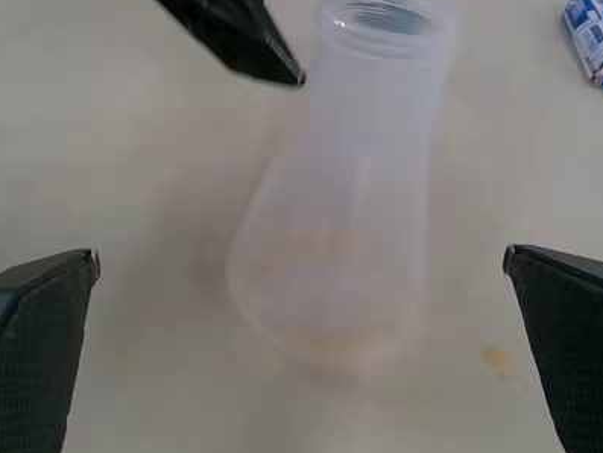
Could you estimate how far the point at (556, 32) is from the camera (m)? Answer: approx. 0.555 metres
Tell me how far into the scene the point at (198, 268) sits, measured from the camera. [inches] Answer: approx. 10.8 inches
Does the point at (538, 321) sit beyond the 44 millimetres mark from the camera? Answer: yep
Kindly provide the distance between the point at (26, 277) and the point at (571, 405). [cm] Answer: approx. 7.6 centimetres
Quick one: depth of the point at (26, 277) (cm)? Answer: approx. 7.9 centimetres
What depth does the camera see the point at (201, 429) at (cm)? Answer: approx. 21.6 centimetres
